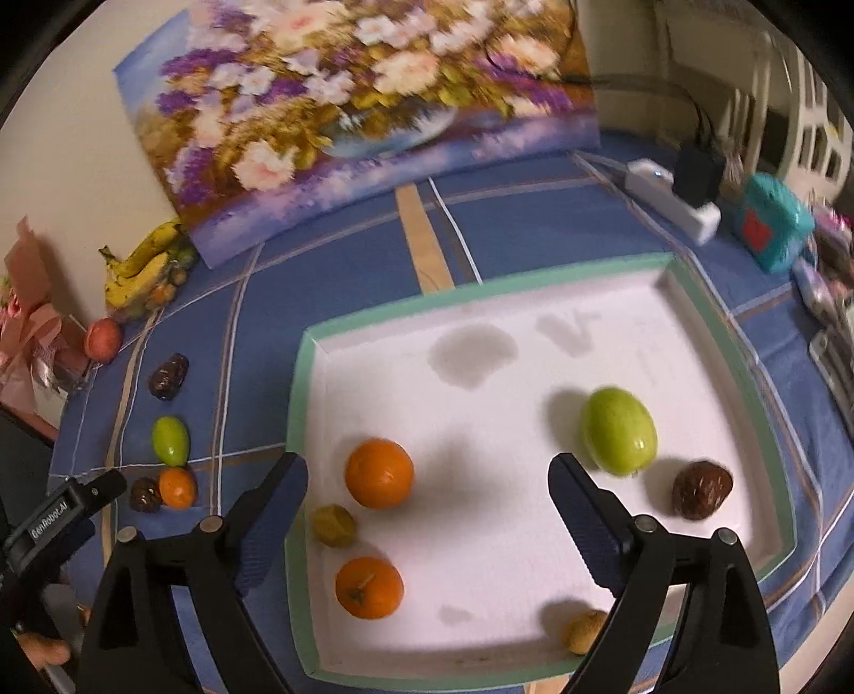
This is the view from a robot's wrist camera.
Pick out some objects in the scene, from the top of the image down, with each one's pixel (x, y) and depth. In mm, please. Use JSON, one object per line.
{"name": "white power strip", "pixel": [646, 180], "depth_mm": 243}
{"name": "green fruit", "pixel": [187, 257], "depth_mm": 389}
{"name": "orange fruit", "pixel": [163, 293], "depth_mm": 370}
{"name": "brown dried date", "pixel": [165, 383], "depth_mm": 254}
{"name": "white tray", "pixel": [482, 386], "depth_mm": 199}
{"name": "green fruit", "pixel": [619, 433], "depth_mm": 132}
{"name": "green fruit", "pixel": [170, 439], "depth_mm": 210}
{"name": "orange fruit", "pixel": [379, 473], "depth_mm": 154}
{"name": "orange fruit", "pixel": [177, 486], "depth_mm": 189}
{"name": "orange fruit", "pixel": [367, 588], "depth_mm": 127}

